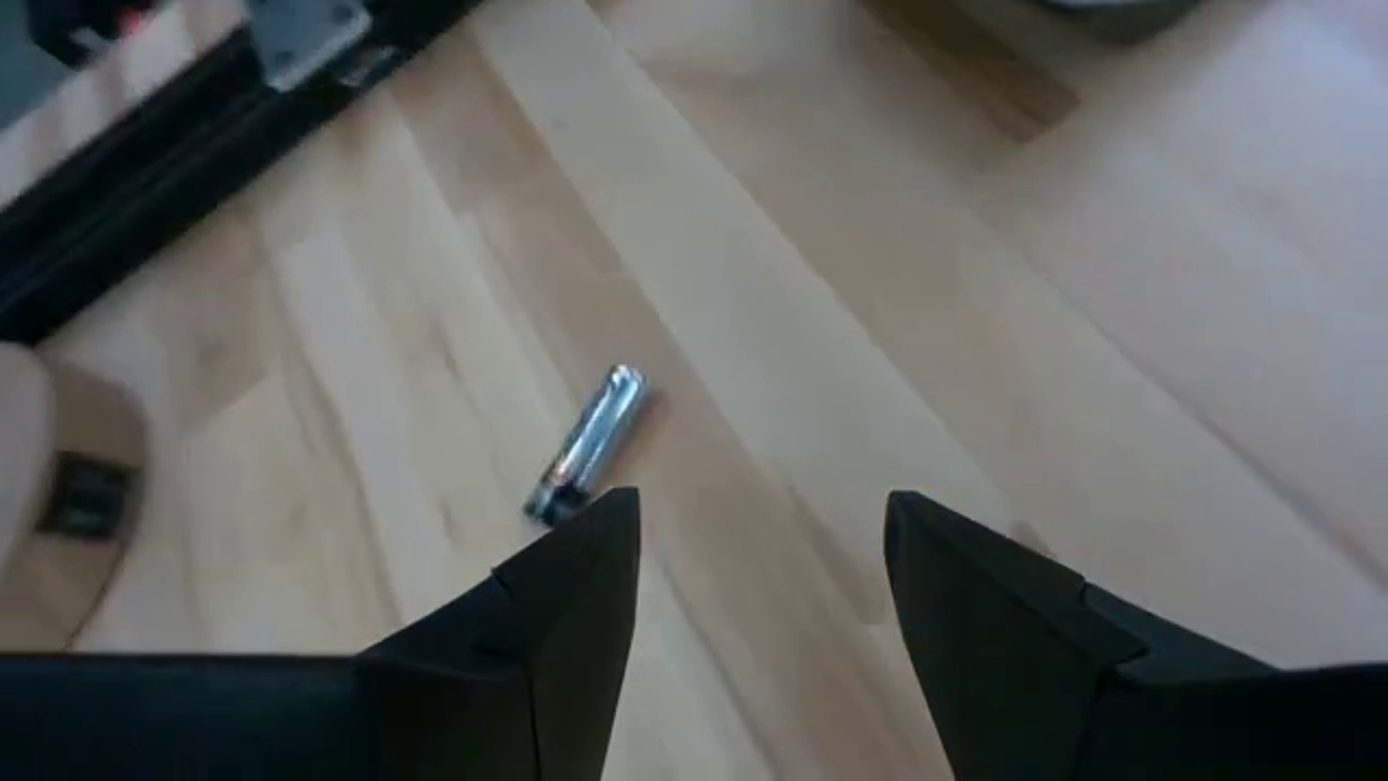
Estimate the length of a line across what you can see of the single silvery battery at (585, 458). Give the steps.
Actual size: about 5.0 cm
Opposite edges: (544, 524), (639, 374)
Size in pixels = sqrt((639 - 544)^2 + (524 - 374)^2) = 178 px
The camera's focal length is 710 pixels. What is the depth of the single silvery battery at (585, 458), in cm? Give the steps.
Depth = focal length * actual size / size in pixels = 710 * 5.0 / 178 = 19.9 cm
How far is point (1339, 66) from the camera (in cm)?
17.7
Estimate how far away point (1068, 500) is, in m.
0.16
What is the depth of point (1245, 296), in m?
0.16
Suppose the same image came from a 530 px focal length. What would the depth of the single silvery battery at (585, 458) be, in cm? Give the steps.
Depth = focal length * actual size / size in pixels = 530 * 5.0 / 178 = 14.9 cm
